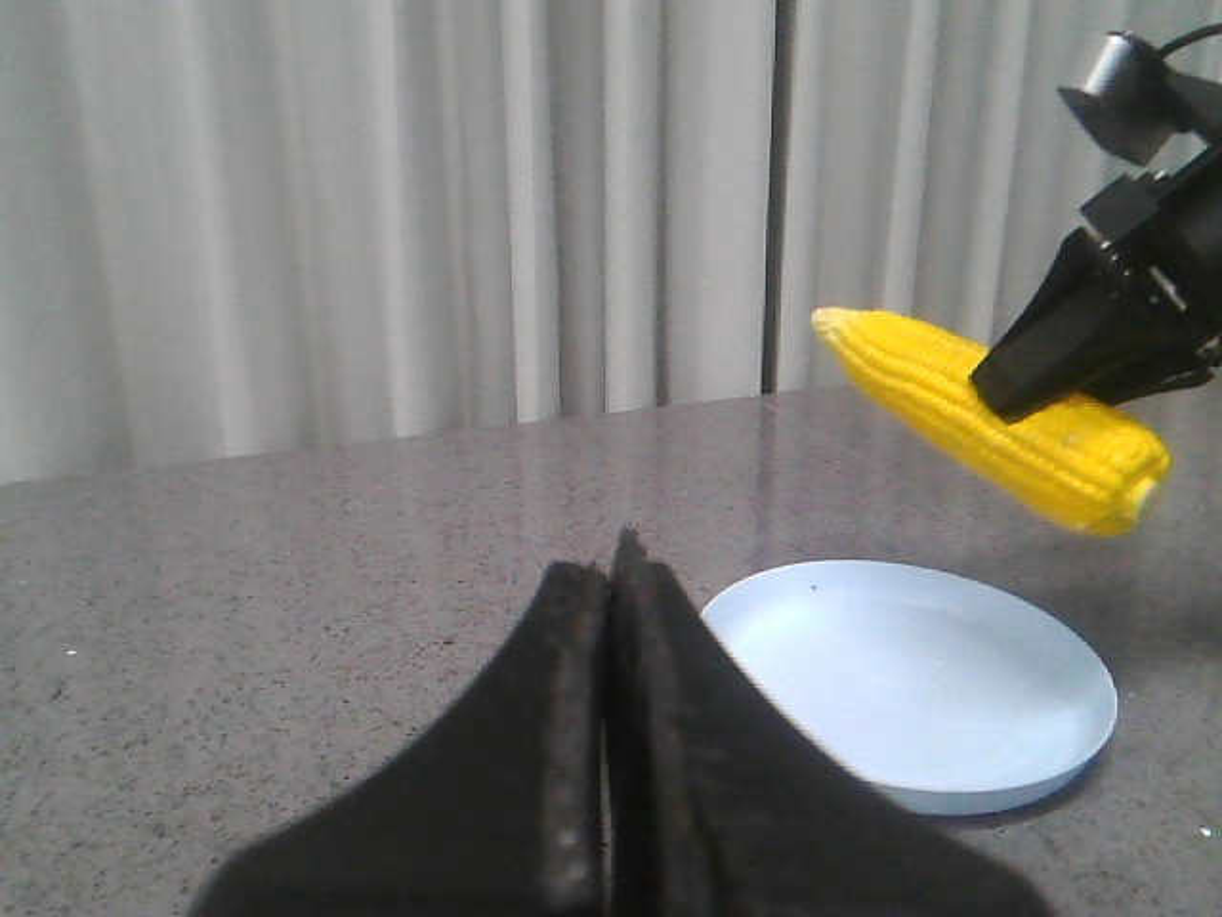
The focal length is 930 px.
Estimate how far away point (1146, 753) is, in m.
0.39
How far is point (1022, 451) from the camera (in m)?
0.38
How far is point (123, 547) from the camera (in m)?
0.60
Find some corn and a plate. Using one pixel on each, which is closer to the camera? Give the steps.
Corn: at (1083, 467), depth ≈ 36.0 cm
Plate: at (930, 679), depth ≈ 44.1 cm
Compare the depths: 36.0 < 44.1
Answer: corn
